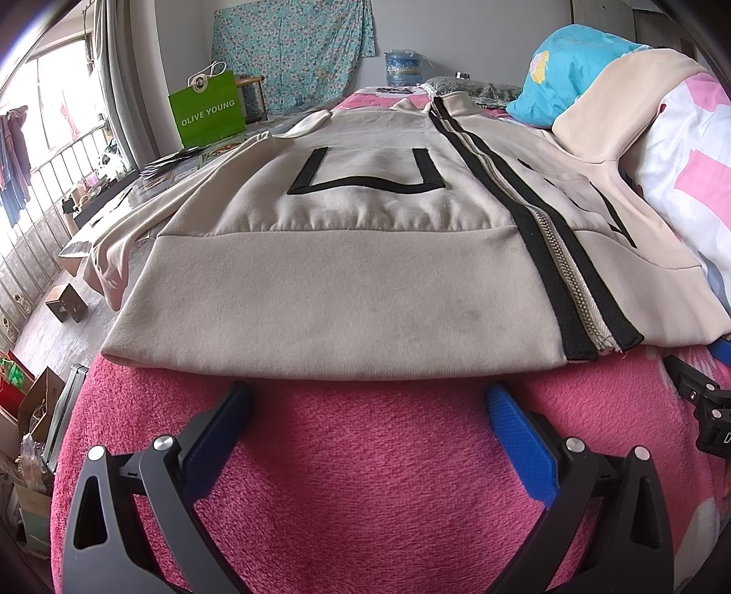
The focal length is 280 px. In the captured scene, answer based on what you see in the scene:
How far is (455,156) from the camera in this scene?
0.27 meters

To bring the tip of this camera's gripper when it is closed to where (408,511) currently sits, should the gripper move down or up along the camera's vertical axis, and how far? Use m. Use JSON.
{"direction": "down", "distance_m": 0.045}

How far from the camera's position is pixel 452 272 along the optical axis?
145 millimetres

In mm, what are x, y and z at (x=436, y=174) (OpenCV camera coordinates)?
(67, -125, 234)

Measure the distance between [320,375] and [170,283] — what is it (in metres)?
0.13

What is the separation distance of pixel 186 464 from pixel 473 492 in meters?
0.11

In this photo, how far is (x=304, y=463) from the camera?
0.333ft

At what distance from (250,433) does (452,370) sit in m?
0.09

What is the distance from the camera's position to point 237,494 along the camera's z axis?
9.0cm

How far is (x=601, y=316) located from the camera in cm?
10.9

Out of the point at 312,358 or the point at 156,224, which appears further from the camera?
the point at 156,224

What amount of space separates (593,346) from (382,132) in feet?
1.28

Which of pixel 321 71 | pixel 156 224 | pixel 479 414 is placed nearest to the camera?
pixel 479 414

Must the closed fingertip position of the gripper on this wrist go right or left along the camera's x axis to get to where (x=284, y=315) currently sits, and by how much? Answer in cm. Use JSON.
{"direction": "left", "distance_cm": 4.0}

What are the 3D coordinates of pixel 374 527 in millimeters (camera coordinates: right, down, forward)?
(4, 85, 83)

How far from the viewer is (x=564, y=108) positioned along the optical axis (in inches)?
14.60

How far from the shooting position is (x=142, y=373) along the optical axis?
0.407 ft

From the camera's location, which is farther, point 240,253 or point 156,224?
point 156,224

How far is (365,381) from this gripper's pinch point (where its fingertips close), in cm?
0.8

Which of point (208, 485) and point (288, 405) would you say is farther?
point (288, 405)

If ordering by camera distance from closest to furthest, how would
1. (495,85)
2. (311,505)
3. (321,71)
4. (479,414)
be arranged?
(311,505), (479,414), (495,85), (321,71)

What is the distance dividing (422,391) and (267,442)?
74mm

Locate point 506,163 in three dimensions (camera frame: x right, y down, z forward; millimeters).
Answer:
(150, -152, 239)

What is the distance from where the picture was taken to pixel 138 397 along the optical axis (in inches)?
4.50

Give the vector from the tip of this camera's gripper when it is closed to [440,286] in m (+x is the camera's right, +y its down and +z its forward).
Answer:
(0.039, -0.045, 0.009)

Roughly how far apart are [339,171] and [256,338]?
203mm

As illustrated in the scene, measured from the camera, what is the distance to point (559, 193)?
189 mm
